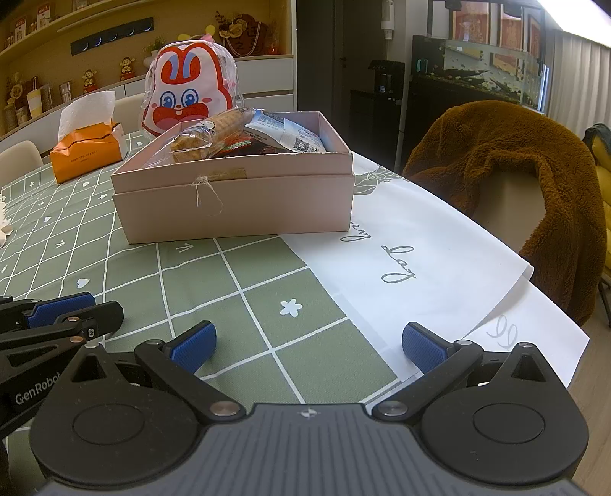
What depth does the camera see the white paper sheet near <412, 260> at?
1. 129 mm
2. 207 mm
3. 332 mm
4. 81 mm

2

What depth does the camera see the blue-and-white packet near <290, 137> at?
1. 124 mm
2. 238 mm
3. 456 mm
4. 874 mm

2

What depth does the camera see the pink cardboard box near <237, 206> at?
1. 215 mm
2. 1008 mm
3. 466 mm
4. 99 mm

1

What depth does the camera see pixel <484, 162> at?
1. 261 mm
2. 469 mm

2

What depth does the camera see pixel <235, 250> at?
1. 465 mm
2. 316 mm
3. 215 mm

3

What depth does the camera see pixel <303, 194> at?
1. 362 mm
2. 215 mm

2

